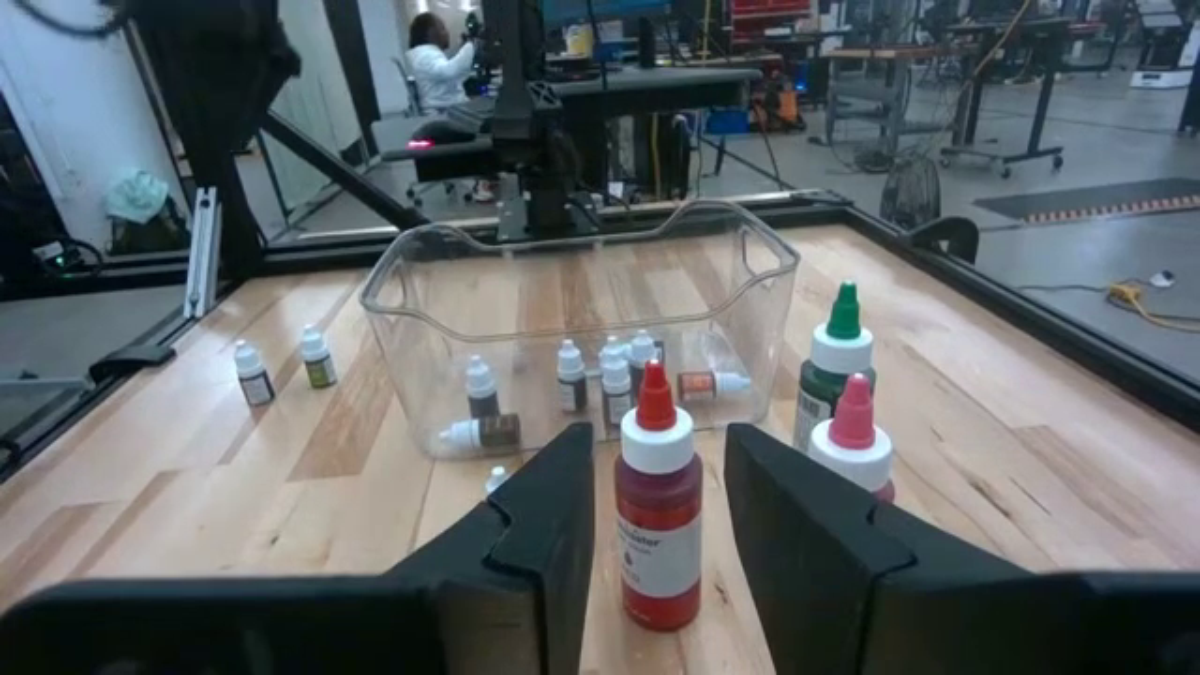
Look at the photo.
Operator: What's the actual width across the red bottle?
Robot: My estimate is 3.3 centimetres.
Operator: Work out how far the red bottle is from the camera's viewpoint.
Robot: Looks like 22.4 centimetres.
